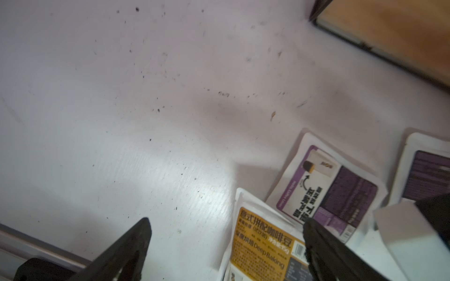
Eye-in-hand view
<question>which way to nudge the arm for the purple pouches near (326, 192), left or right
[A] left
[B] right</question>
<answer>B</answer>
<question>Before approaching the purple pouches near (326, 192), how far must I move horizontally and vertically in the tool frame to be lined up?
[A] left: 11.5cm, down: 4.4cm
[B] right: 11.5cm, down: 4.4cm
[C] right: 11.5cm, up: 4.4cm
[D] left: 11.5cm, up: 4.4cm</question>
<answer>B</answer>
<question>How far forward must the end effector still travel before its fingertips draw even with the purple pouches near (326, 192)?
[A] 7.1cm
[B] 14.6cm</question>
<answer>A</answer>
